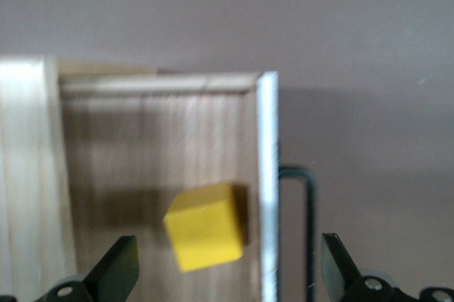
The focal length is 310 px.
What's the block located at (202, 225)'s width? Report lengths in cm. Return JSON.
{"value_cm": 5}
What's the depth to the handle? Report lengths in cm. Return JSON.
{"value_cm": 24}
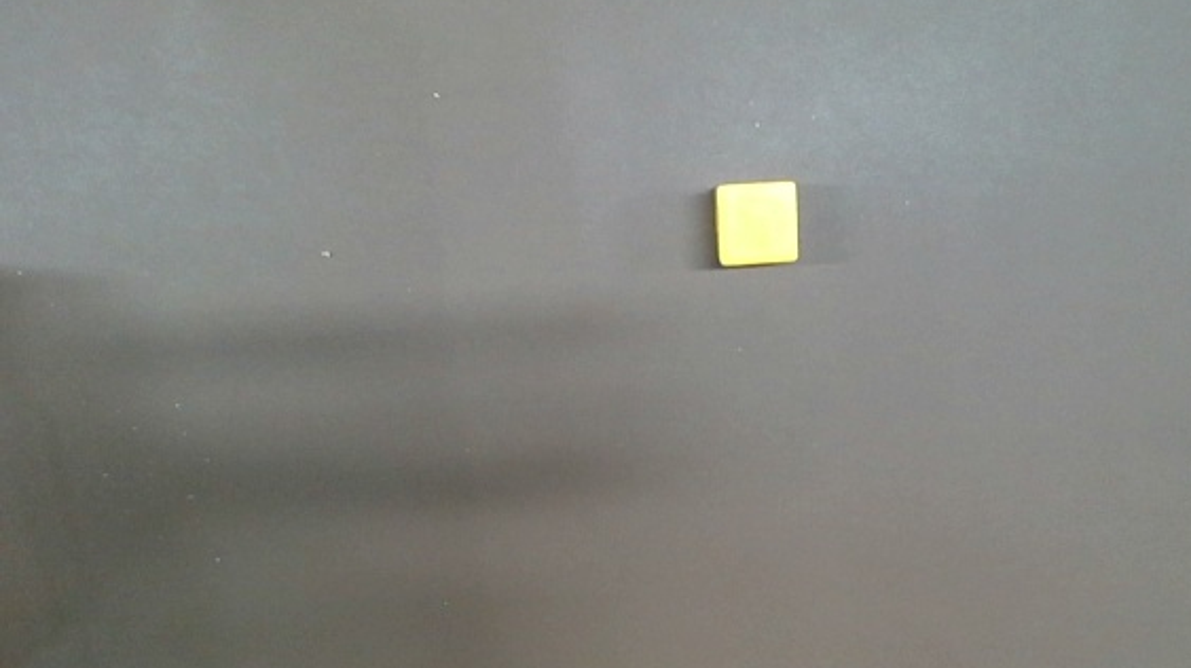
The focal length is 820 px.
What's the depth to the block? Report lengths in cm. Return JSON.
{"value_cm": 52}
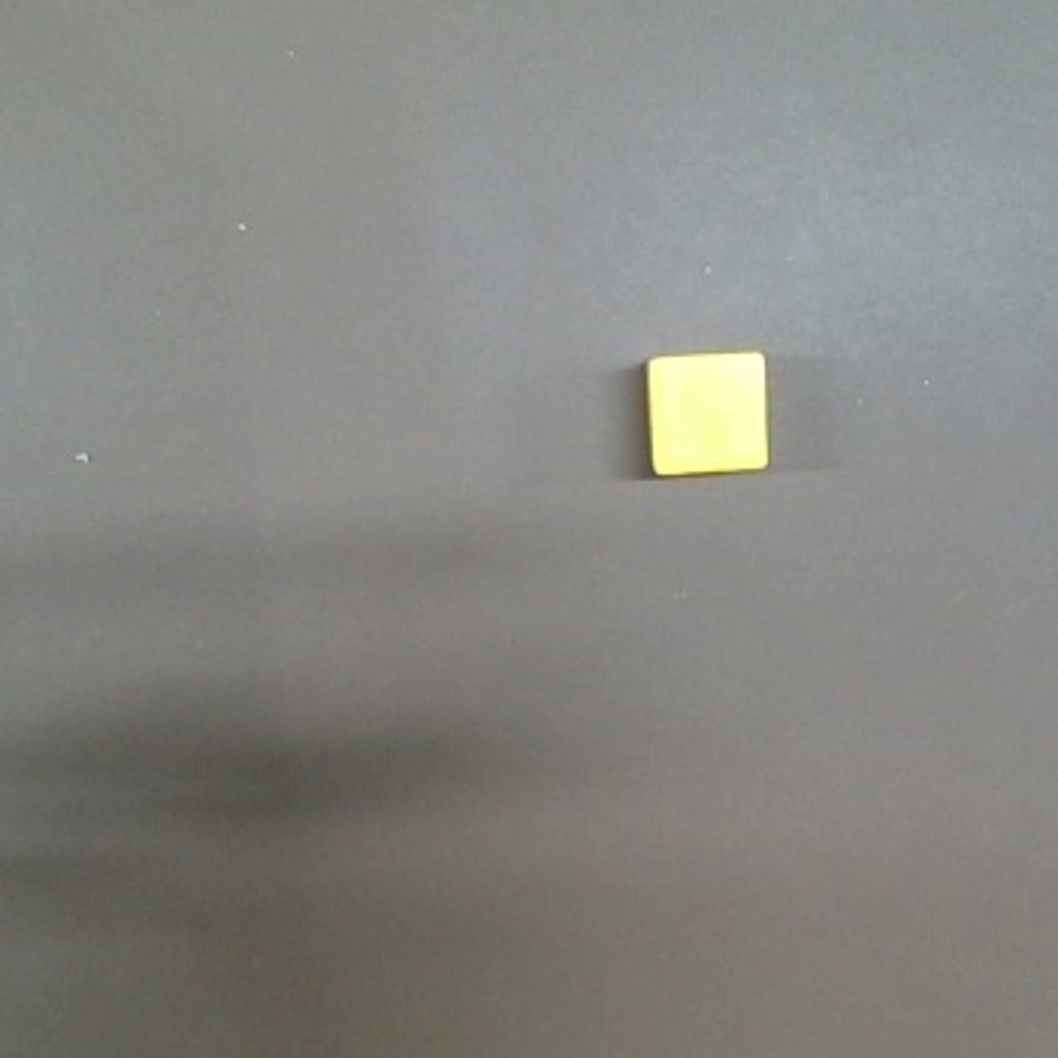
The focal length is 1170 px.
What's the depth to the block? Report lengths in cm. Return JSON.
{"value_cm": 51}
